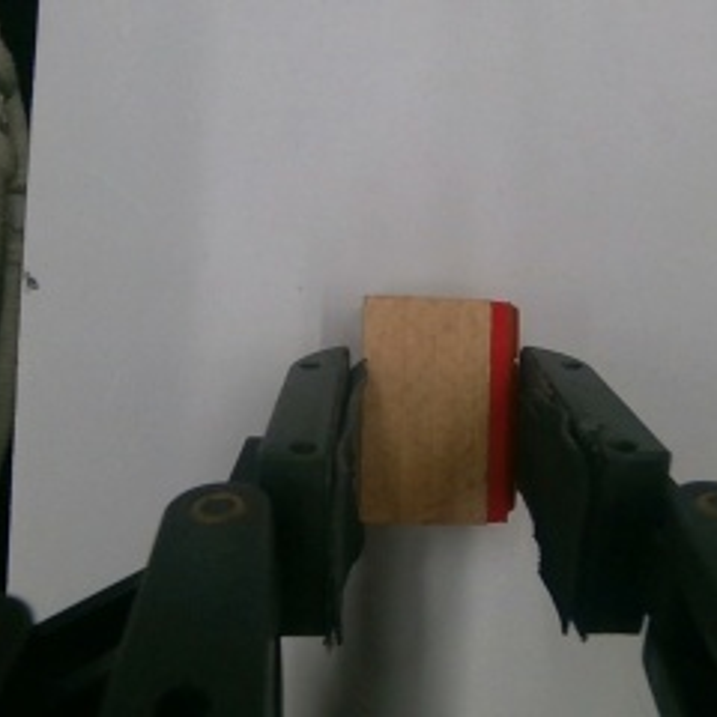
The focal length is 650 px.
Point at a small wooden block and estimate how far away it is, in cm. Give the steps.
Position in the image: (428, 410)
Edge pixels: (436, 525), (441, 301)
Span in pixels = √((441 − 436)² + (525 − 301)²) = 224 px
True span ≈ 3.1 cm
Depth = focal length × true span / span in pixels = 650 × 3.1 / 224 = 9.0 cm
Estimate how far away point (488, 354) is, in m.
0.088
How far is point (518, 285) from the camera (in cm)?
11.9
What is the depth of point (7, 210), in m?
0.134
